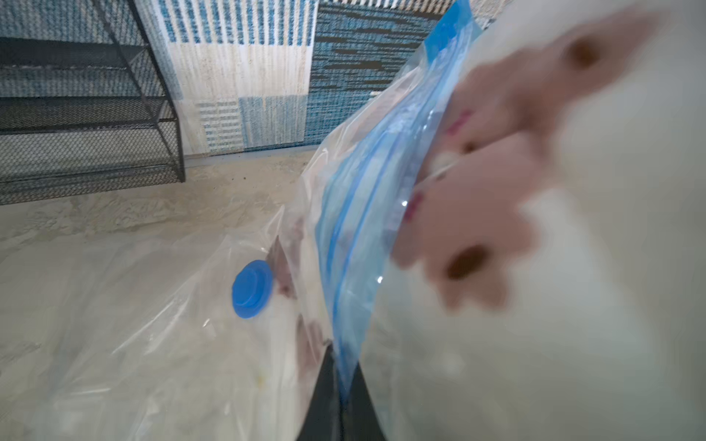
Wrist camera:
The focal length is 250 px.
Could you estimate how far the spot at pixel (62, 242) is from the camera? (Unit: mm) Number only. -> 354
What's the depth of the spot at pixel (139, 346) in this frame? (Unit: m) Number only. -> 0.317
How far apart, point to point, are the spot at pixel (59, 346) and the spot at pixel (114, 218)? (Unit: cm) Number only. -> 16.9
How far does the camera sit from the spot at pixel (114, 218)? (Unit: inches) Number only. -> 15.1
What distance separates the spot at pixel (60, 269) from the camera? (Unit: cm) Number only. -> 33.8
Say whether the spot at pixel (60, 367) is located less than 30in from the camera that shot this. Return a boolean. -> True
